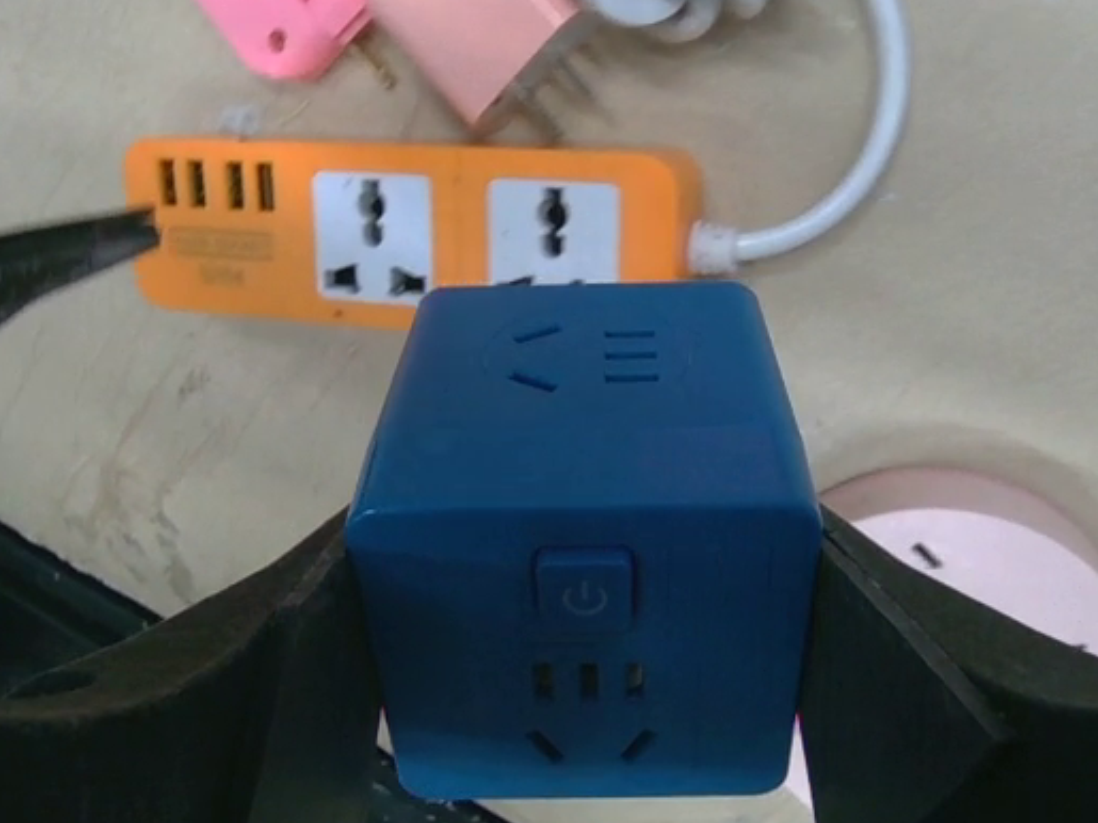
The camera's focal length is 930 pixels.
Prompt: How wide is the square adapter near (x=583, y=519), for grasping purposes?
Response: About 5.8 centimetres, judging by the image.

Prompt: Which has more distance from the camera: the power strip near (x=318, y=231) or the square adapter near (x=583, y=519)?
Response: The power strip is further.

